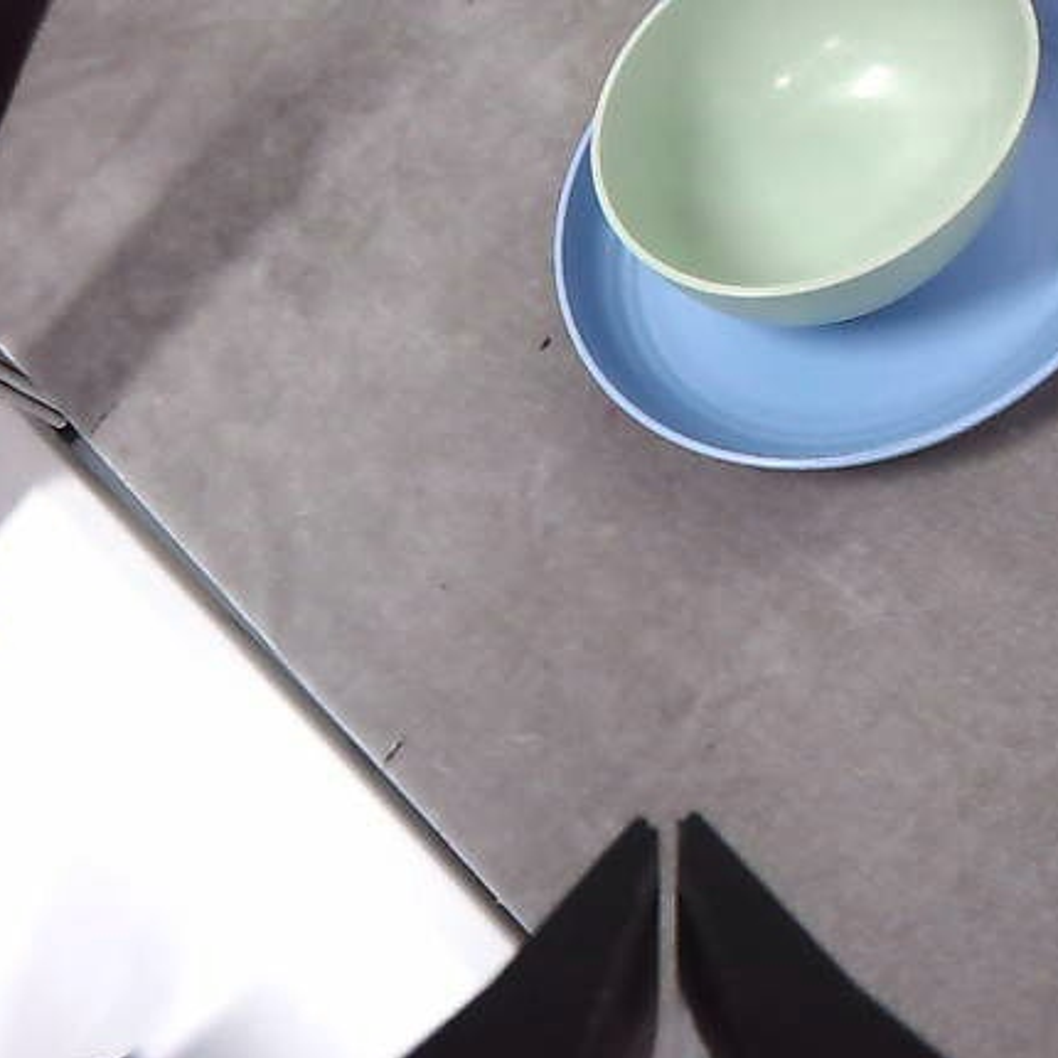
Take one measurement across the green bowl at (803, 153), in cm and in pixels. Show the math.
True span ≈ 13.2 cm
Edge pixels: (594, 162), (1010, 162)
Apparent span = 1010 − 594 = 416 px
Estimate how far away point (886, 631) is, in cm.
33.5
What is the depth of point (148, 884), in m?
0.397
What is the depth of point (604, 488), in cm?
38.7
